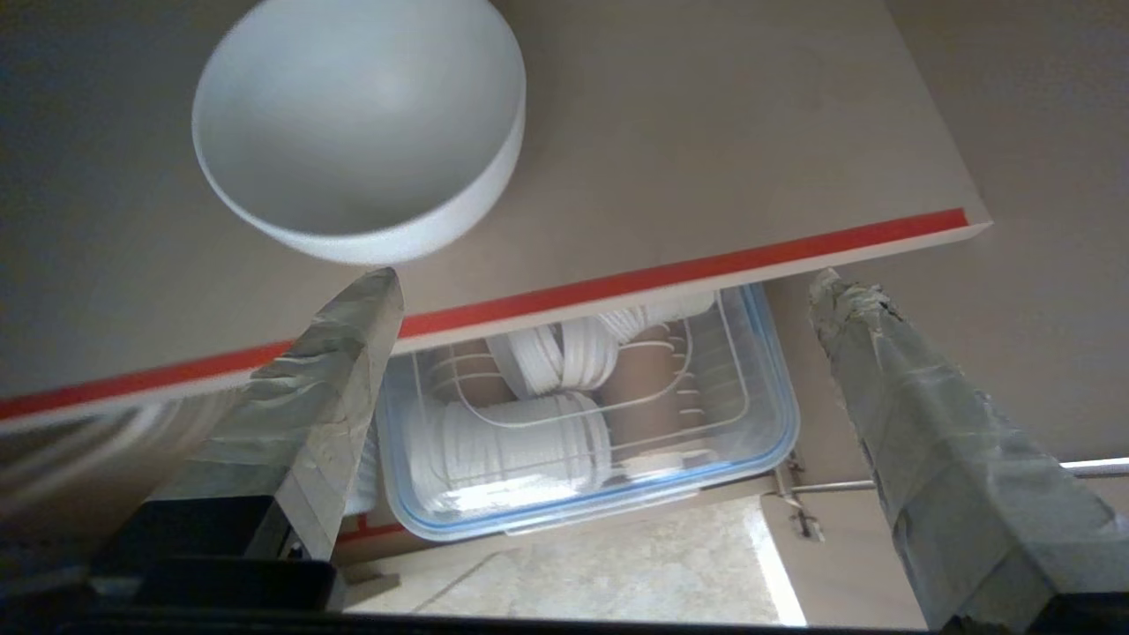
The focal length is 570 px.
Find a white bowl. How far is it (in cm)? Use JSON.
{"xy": [358, 107], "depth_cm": 22.3}
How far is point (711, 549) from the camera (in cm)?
66.0
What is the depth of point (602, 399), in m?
0.442
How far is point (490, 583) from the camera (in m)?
0.651
